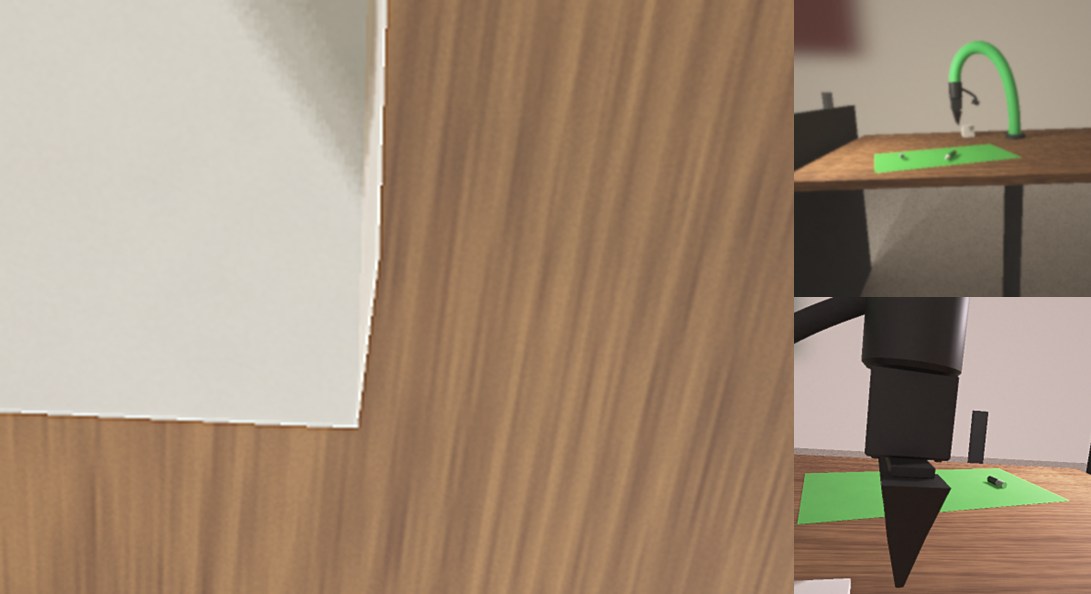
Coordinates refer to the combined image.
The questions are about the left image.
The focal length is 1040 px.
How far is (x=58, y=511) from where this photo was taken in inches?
7.09

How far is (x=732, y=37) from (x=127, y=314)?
0.307ft

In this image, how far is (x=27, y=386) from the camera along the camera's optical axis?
110 mm

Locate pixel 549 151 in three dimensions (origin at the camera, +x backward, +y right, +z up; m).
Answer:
(-0.154, 0.023, 0.022)

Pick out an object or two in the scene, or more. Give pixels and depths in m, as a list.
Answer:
- block (96, 134): 0.100 m

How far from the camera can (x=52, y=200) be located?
0.103 metres

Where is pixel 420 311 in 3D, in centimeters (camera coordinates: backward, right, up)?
(-16.4, 0.4, -0.2)

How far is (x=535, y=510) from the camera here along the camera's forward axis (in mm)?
177

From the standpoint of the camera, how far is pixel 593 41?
0.486 feet

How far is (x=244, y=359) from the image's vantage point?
0.108m

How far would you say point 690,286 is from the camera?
161 mm

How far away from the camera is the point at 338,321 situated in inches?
4.20
